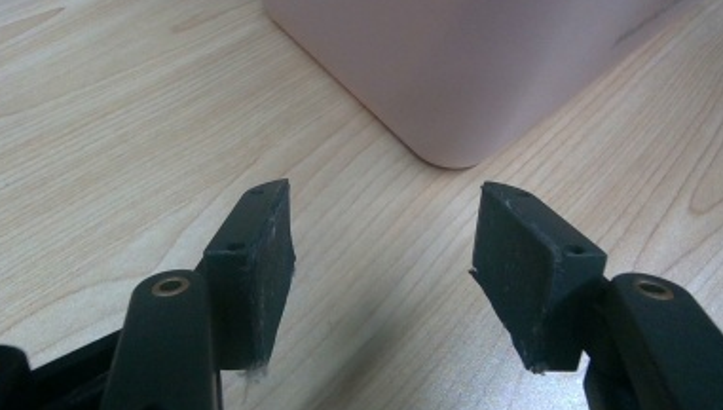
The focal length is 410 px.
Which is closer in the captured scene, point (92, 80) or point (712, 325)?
point (712, 325)

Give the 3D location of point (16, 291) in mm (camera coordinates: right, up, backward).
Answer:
(-118, -30, -136)

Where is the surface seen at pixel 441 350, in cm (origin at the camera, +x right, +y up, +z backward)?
(2.6, -4.7, -13.4)

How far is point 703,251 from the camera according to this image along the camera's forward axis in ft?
0.513

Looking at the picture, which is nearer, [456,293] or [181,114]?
[456,293]

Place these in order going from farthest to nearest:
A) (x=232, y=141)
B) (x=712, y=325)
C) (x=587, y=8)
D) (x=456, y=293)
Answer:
1. (x=232, y=141)
2. (x=456, y=293)
3. (x=587, y=8)
4. (x=712, y=325)

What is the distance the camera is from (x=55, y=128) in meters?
0.170

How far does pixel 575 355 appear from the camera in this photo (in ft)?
0.265

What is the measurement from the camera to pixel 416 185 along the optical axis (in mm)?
164

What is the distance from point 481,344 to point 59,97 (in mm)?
202

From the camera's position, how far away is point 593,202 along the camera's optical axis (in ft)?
0.539

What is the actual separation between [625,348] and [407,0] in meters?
0.103

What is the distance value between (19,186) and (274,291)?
13.5 cm

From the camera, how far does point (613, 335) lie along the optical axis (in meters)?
0.069

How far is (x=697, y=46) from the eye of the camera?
0.213m

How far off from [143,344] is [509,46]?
0.108 metres

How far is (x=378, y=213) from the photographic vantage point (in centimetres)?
15.7

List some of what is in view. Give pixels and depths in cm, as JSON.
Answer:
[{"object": "pink box", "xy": [448, 71], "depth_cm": 12.5}]
